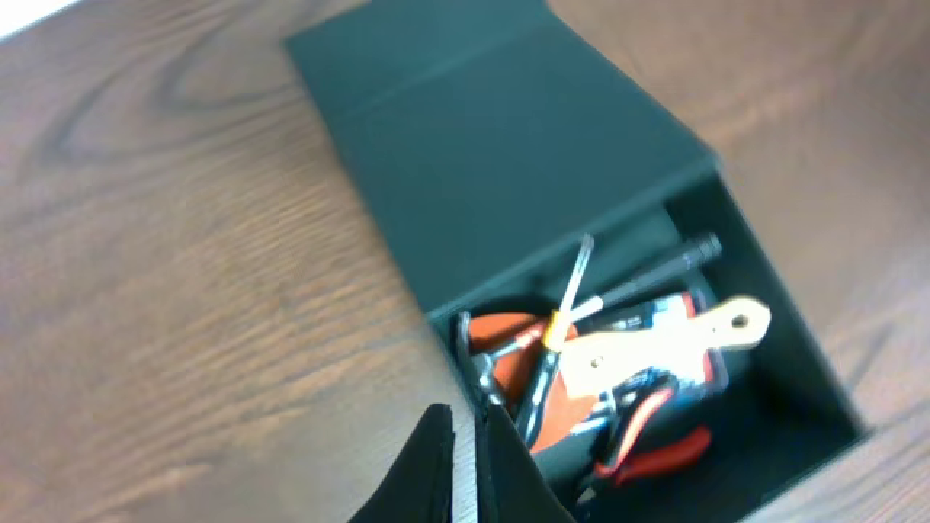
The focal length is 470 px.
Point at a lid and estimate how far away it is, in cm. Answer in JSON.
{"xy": [504, 140], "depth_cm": 31.3}
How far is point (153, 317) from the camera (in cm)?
33.1
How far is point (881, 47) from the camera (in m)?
0.390
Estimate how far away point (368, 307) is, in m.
0.341
